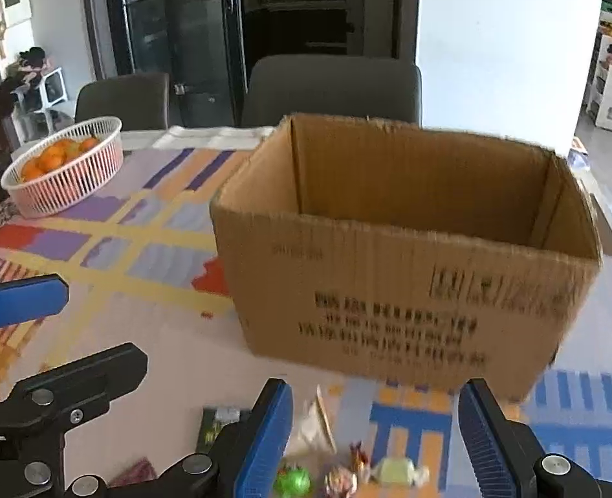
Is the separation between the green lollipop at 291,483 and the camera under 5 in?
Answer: no
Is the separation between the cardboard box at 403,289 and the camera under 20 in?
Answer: yes
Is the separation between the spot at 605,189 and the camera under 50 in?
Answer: no
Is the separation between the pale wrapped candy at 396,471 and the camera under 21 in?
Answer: yes
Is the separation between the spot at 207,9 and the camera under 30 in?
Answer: no
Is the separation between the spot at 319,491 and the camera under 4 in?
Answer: no
